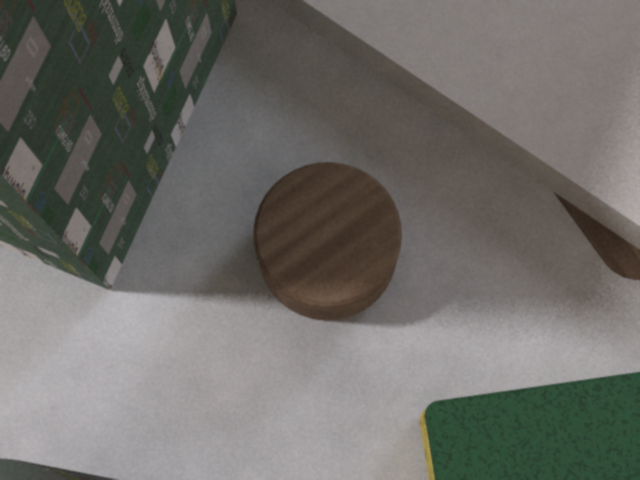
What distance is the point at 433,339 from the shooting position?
1.093ft

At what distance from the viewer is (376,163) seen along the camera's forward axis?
0.34 metres

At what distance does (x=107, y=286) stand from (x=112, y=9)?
0.11m

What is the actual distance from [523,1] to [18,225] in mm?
158

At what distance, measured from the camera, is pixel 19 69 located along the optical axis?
212mm

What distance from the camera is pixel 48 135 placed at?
0.24 m

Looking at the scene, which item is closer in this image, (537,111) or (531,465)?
(531,465)

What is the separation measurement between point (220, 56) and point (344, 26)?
41mm

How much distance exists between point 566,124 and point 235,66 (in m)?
0.10

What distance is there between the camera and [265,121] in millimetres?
349

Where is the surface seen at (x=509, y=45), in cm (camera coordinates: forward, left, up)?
(33.6, -5.5, 5.6)

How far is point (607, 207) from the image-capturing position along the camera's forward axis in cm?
32.7

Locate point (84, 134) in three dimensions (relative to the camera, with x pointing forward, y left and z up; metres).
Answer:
(0.261, 0.053, 0.024)

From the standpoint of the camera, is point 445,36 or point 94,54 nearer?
point 94,54

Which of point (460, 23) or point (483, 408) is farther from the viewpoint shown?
point (460, 23)

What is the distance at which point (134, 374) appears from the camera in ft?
1.09

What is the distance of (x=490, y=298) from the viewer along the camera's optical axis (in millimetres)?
336
